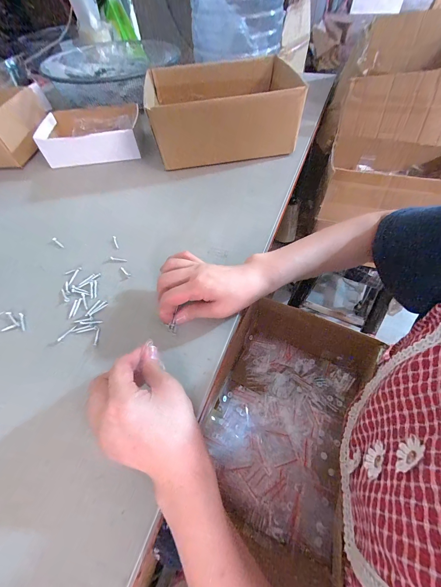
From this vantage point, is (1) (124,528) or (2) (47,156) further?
(2) (47,156)

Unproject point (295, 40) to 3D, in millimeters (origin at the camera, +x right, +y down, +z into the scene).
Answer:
(291, -983, 955)

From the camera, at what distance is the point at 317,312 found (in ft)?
3.412

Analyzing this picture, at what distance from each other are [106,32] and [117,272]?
113.3 cm

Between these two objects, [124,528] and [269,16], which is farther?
[269,16]

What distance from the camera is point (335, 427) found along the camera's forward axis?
0.422 metres

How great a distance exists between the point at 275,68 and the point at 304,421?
797mm

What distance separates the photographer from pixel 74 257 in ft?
1.391

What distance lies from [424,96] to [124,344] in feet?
2.817

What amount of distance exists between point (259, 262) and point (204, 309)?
96 mm

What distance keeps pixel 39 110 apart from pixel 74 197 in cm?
35.5

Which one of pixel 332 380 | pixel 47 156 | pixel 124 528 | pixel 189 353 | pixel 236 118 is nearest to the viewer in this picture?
pixel 124 528

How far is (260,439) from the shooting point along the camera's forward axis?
41.5cm

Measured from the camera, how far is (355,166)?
730 millimetres

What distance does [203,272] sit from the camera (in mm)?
305

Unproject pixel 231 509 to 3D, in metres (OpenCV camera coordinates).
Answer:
(0.016, 0.318, 0.363)

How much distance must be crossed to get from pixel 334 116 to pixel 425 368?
77.4 cm

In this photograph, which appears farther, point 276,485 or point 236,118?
point 236,118

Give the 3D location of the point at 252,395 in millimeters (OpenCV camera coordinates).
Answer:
(60, 192, 462)

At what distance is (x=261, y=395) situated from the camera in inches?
18.18

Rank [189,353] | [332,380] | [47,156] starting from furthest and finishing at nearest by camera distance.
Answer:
[47,156]
[332,380]
[189,353]

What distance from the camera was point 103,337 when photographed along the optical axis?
13.25 inches

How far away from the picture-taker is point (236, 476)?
381 millimetres
